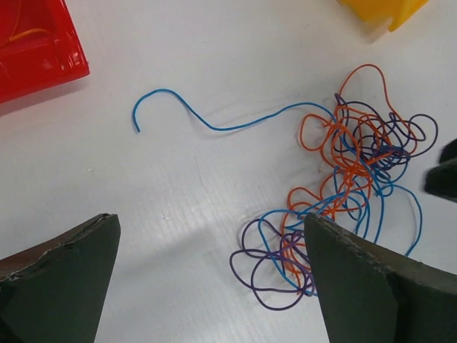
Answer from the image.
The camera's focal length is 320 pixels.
How deep is the yellow bin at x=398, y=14 relative to the fingertips, in the gripper's pointing direction? (in inches)

8.4

To grab the yellow bin, do I steer left or right?

right

